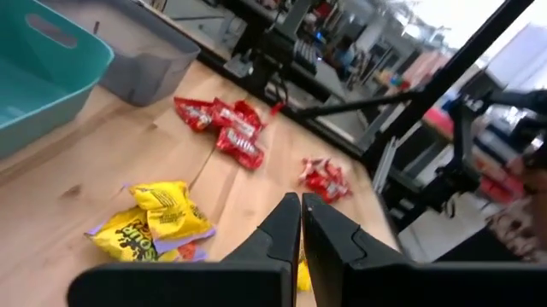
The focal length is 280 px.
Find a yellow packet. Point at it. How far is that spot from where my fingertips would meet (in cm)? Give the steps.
Where the fingertips would meet: pixel (301, 204), depth ~ 11.0 cm
Yellow packet: pixel (179, 224), depth ~ 24.2 cm
Forward = object depth - fingertip depth = 24.2 - 11.0 = 13.2 cm
Right of the fingertips ~ -9.4 cm
Down from the fingertips ~ 4.1 cm
Straight-line distance = sqrt(forward**2 + right**2 + down**2) = sqrt(13.2**2 + (-9.4)**2 + 4.1**2) = 16.7 cm
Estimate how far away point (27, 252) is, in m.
0.183
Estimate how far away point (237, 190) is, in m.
0.360
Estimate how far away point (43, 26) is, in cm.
27.9
